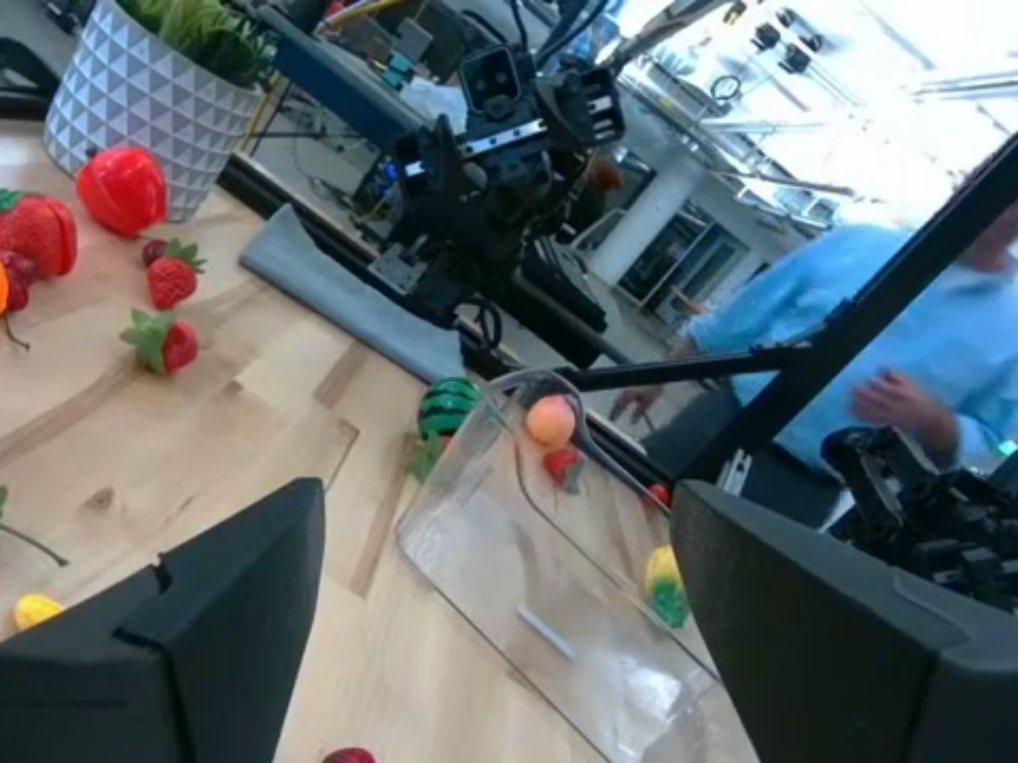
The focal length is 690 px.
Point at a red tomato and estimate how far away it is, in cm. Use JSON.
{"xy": [119, 183], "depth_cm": 40.3}
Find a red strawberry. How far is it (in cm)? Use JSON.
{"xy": [162, 338], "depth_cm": 32.6}
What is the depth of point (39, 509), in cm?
23.3
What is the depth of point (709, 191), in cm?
376.8
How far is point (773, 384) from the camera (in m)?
0.743
